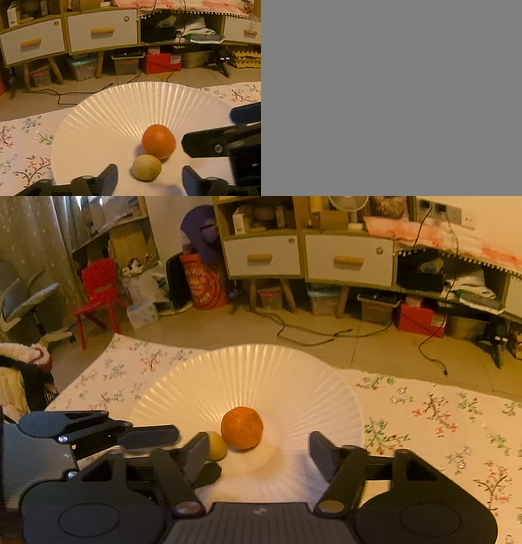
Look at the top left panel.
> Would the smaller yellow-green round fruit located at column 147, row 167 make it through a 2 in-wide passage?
yep
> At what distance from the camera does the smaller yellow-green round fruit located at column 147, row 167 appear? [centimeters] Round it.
17 cm
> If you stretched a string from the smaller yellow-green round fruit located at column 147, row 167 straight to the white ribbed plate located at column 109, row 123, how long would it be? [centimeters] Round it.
8 cm
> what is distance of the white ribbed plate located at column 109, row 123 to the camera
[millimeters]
221 mm
